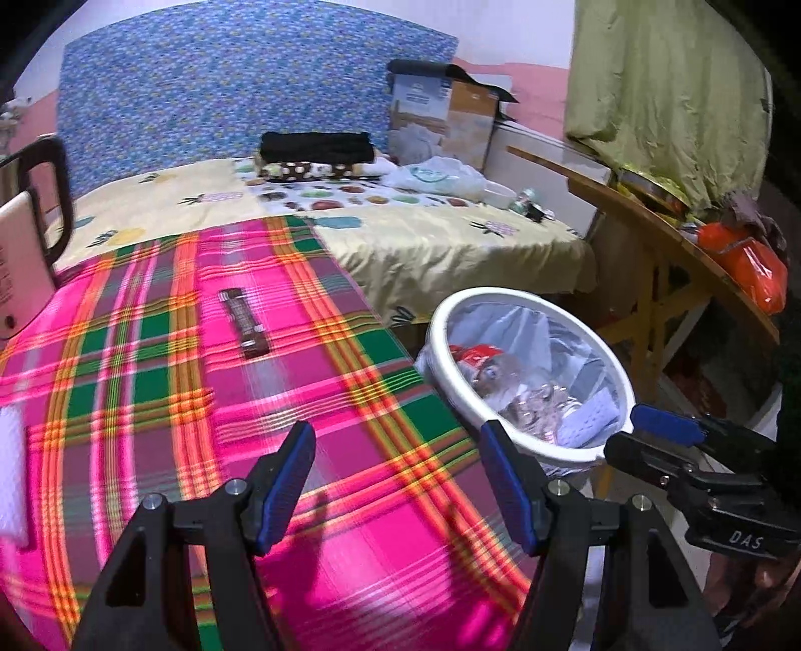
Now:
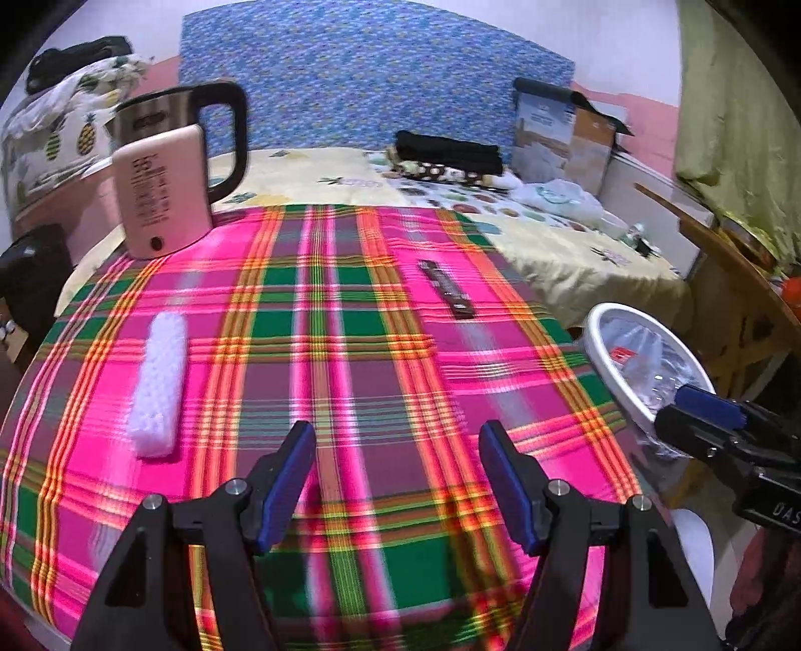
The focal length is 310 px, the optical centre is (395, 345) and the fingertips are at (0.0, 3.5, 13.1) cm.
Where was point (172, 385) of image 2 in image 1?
[14, 481]
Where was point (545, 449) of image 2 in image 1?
[342, 517]
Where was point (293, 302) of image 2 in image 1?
[99, 371]
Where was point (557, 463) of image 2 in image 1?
[355, 535]
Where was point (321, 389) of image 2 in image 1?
[111, 470]
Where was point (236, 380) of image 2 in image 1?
[58, 467]
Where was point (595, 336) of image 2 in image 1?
[438, 339]
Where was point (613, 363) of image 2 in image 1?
[464, 370]
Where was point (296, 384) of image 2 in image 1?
[94, 467]
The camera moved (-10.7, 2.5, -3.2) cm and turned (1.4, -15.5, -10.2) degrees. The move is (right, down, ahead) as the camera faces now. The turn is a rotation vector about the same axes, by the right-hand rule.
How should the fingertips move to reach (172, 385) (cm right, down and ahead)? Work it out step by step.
In image 1: (14, 481)
Lens distortion: too large to triangulate
Estimated depth ≈ 15.1 cm
Right of the camera ≈ -13.6 cm
Down from the camera ≈ 2.4 cm
From the fingertips = (right, down, depth) − fingertips = (-13.6, 2.4, 15.1) − (0.0, 3.5, 13.1) = (-13.6, -1.1, 2.0) cm
If I closed now, would that point be between the fingertips? no
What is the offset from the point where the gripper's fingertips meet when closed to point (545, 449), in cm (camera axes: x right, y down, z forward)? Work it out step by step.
In image 1: (342, 517)
Lens distortion: too large to triangulate
Estimated depth ≈ 18.4 cm
Right of the camera ≈ 10.2 cm
Down from the camera ≈ 7.0 cm
From the fingertips = (right, down, depth) − fingertips = (10.2, 7.0, 18.4) − (0.0, 3.5, 13.1) = (10.2, 3.5, 5.3) cm
If I closed now, would that point be between the fingertips? no
